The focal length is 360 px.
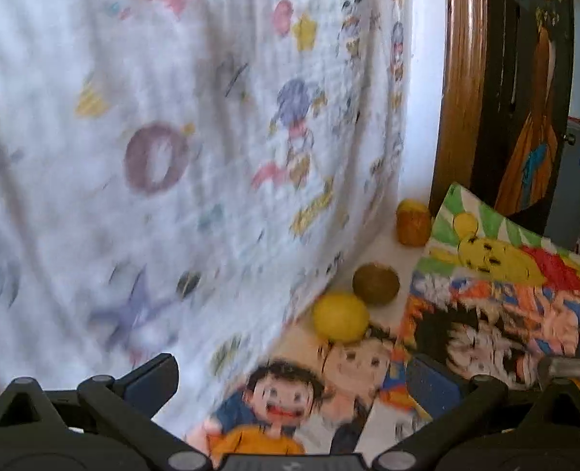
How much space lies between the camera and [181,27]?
14.8 centimetres

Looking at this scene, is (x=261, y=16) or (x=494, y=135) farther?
(x=494, y=135)

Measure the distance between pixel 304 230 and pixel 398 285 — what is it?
8.14 inches

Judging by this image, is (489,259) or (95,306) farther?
(489,259)

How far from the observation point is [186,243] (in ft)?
0.621

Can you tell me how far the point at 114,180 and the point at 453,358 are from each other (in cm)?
37.3

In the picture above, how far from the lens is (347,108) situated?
0.307 m

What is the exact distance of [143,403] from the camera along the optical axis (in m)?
0.096

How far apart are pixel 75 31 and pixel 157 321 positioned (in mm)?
151

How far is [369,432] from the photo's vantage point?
267mm

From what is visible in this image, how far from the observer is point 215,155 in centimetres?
19.1

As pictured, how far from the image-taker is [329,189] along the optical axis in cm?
31.9

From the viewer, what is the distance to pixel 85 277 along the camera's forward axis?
14.1 centimetres

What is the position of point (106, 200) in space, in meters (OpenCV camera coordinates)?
(-0.080, -0.017, 0.142)

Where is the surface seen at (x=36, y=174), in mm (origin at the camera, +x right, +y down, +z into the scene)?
(-98, -26, 112)

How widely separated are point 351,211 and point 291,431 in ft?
0.829

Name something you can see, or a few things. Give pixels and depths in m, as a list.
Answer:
- orange-red fruit (412, 226): 0.575 m
- cartoon mat (506, 311): 0.419 m
- yellow lemon (340, 323): 0.367 m
- metal tray (579, 369): 0.308 m
- white printed curtain (144, 128): 0.148 m
- brown kiwi (375, 283): 0.433 m

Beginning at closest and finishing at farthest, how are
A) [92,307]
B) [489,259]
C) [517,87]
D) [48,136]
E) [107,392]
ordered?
1. [107,392]
2. [48,136]
3. [92,307]
4. [489,259]
5. [517,87]
